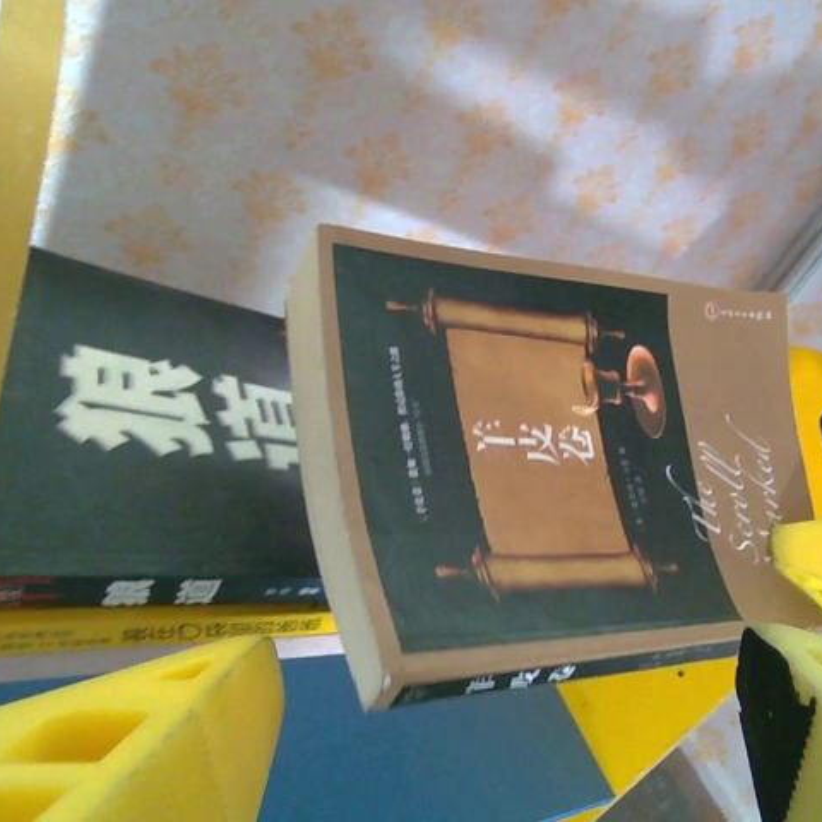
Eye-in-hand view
1. Which way, left or right, should you tell someone standing behind the camera and facing the same way to turn so the dark book at [156, 446] is straight ahead?
left
2. Moving the dark book at [156, 446] away from the photo's centre by pushing: which side is the pusher on, right or left?
right
